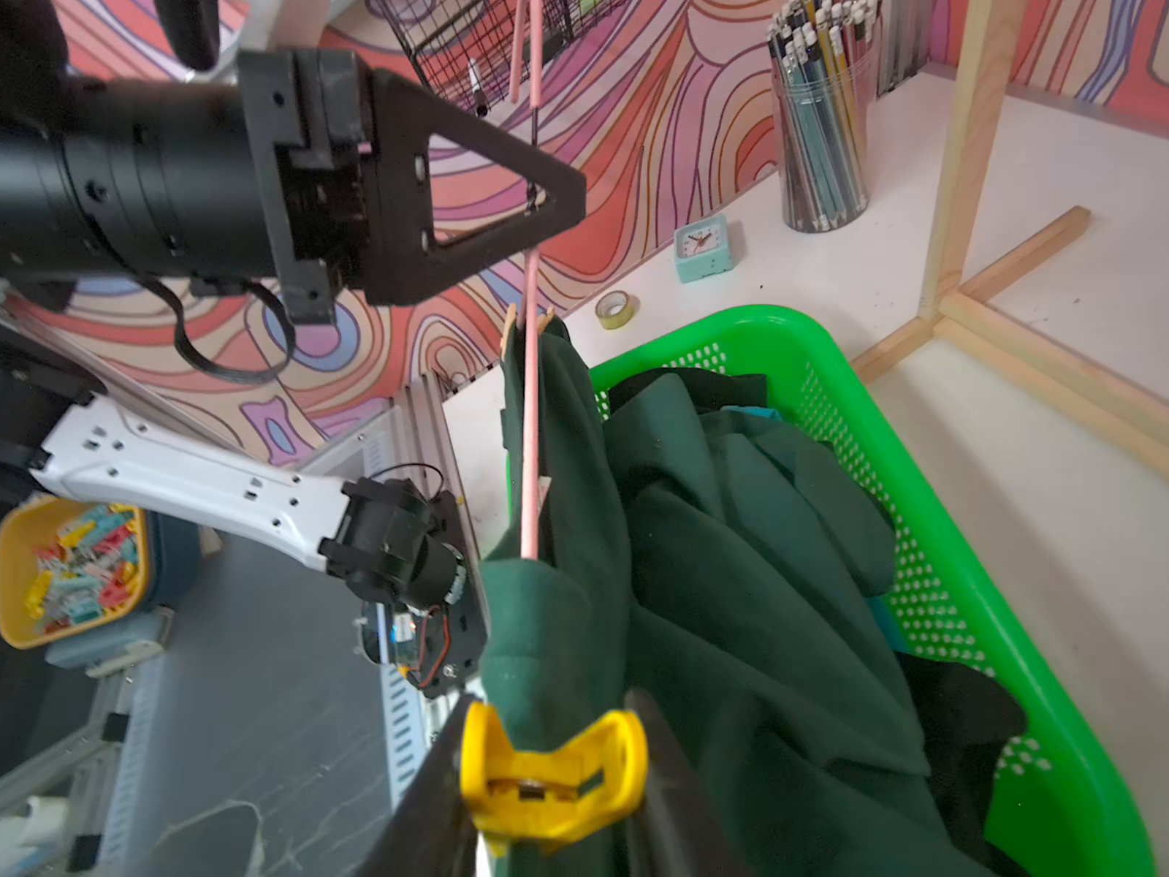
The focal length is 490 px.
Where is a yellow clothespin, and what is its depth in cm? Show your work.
Pixel: (562, 796)
Endpoints: (459, 778), (645, 788)
Apparent size = √((645 − 459)² + (788 − 778)²) = 186 px
True size ≈ 2.6 cm
Distance from the camera = focal length × true size ÷ apparent size = 490 × 2.6 ÷ 186 = 6.8 cm
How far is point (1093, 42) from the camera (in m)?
0.462
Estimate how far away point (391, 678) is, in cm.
47.8
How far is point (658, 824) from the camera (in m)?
0.067
